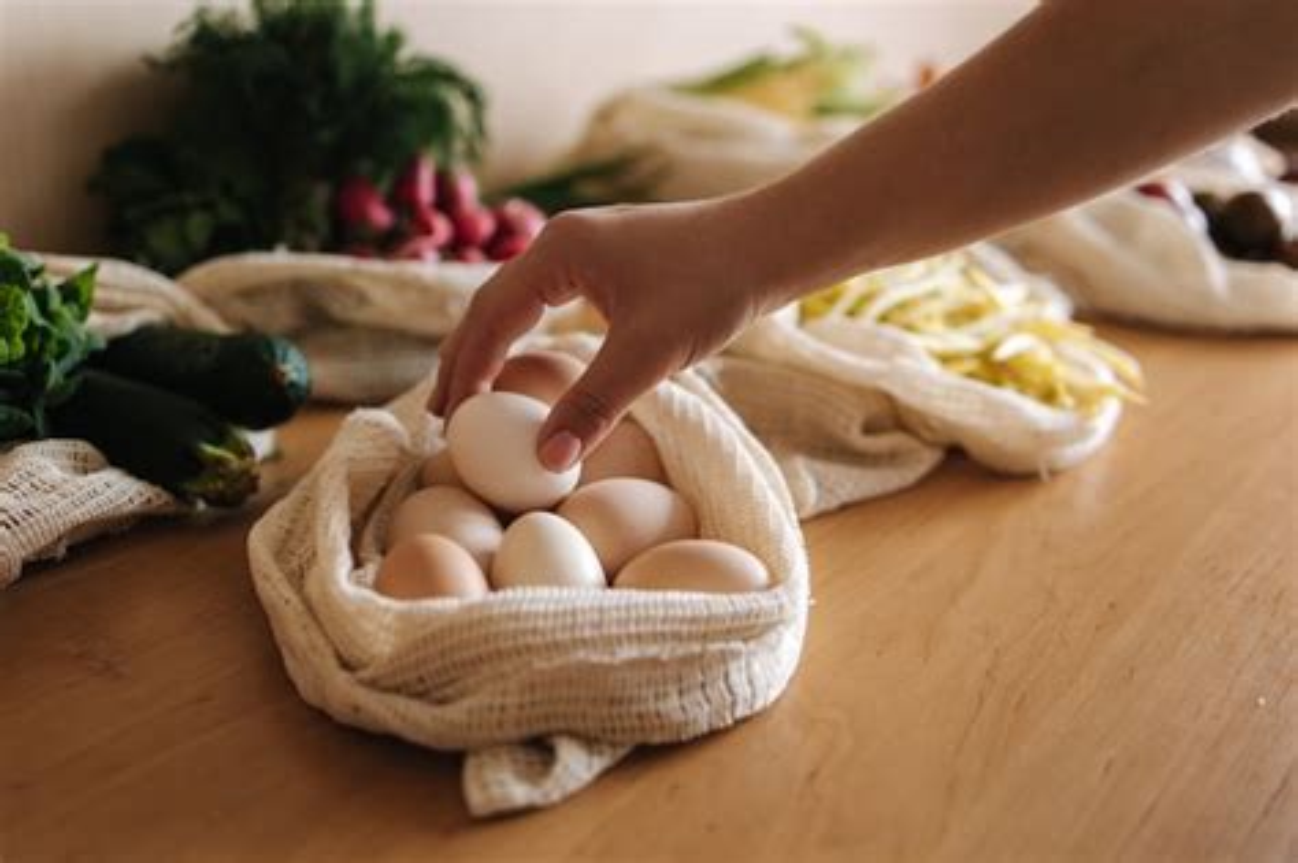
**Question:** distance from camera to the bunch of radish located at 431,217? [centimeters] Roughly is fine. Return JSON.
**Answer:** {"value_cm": 119}

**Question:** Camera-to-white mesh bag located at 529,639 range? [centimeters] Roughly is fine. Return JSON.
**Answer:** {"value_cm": 78}

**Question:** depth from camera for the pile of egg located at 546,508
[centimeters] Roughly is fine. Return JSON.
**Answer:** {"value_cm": 88}

